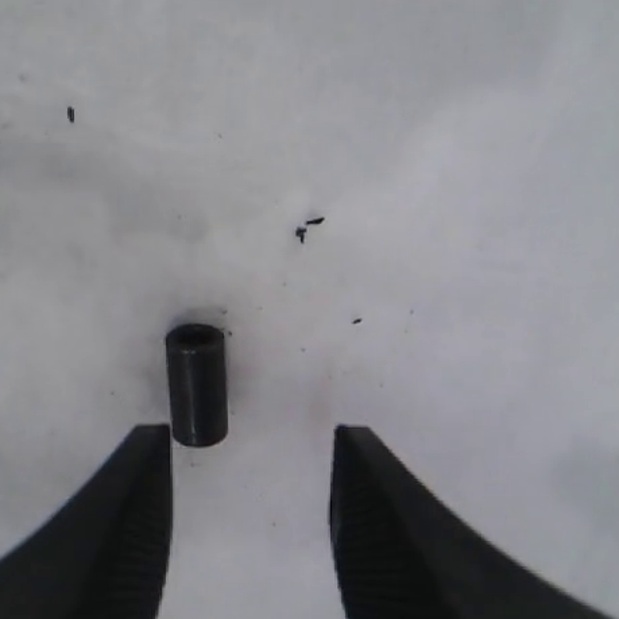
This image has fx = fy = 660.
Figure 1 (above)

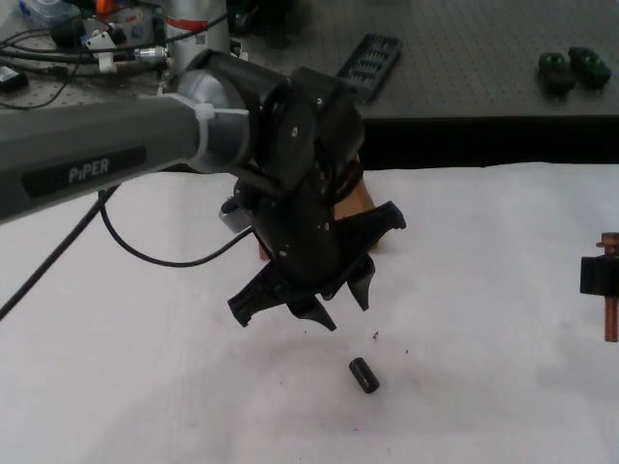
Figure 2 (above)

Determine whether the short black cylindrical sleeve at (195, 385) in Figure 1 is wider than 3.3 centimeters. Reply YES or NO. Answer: NO
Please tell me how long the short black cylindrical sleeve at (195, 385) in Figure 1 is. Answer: 3.7 centimeters
